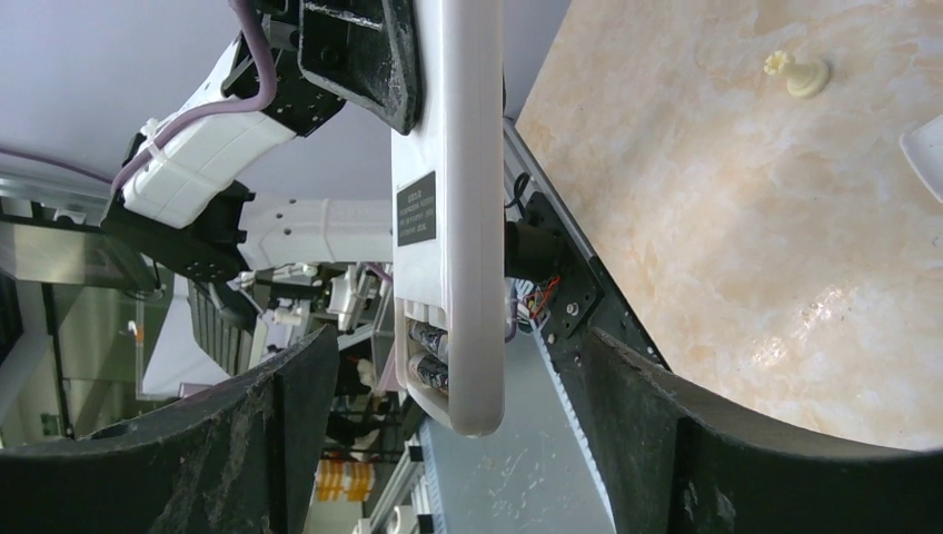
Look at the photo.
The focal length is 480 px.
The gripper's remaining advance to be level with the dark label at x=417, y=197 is 20 millimetres.
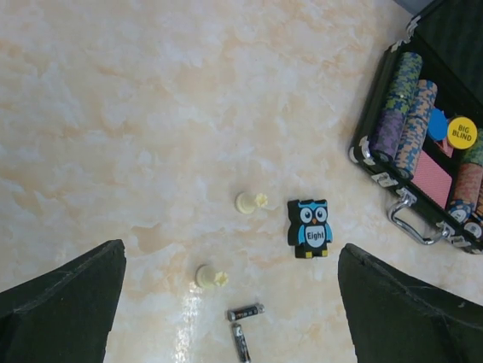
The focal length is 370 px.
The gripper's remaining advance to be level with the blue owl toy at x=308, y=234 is 172 millimetres.
